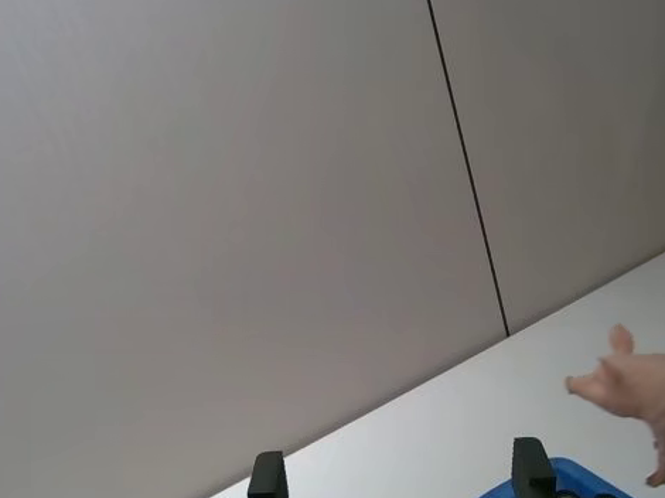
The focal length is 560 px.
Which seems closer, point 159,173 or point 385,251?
point 159,173

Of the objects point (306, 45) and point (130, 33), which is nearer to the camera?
point (130, 33)

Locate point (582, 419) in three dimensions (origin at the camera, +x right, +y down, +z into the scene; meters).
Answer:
(0.215, 0.147, 0.460)

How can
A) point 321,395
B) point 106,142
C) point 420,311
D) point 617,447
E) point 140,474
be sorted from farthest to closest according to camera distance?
point 420,311
point 321,395
point 140,474
point 106,142
point 617,447

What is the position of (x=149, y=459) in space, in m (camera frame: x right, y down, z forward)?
(-0.161, 0.185, 0.493)

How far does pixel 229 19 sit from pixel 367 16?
0.429 ft

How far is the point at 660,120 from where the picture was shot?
2.267 feet

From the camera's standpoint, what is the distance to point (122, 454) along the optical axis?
0.483m

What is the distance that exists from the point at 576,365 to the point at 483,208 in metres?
0.193

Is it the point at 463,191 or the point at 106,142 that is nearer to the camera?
the point at 106,142

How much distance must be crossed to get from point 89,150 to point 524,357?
1.509 ft

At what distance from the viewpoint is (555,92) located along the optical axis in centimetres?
62.6

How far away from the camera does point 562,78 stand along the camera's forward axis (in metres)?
0.627

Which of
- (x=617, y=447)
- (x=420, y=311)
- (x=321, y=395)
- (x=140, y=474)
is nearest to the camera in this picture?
(x=617, y=447)

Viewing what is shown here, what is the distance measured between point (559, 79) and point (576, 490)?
18.73 inches

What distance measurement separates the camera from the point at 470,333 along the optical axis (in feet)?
2.038

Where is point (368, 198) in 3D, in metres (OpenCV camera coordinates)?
(0.036, -0.049, 0.553)

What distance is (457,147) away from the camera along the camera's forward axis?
58.8 cm

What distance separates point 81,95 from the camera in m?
0.447

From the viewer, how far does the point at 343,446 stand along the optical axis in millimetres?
525

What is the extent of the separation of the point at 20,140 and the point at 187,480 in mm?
318

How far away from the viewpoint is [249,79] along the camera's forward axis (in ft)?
1.631

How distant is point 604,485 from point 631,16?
0.582 metres
